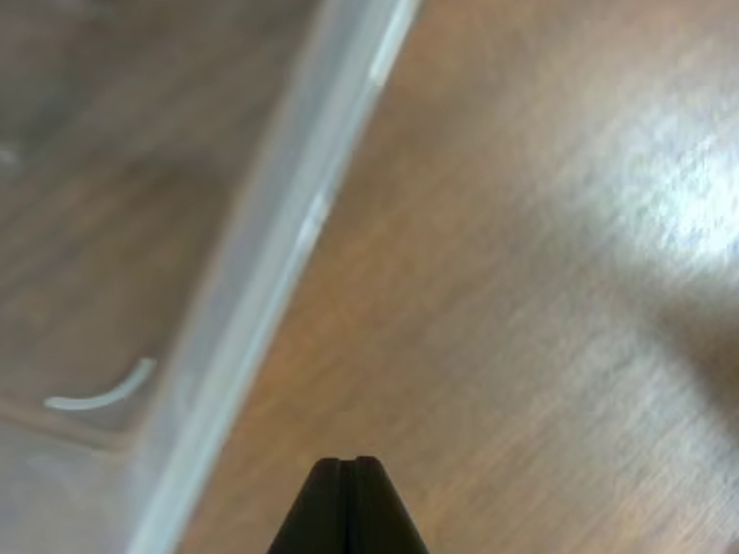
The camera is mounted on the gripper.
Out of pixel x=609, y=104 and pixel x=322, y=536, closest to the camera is pixel x=322, y=536.
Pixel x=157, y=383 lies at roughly 9.8 inches from the camera.
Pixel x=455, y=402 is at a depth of 10.8 inches.
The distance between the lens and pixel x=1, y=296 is 9.2 inches.
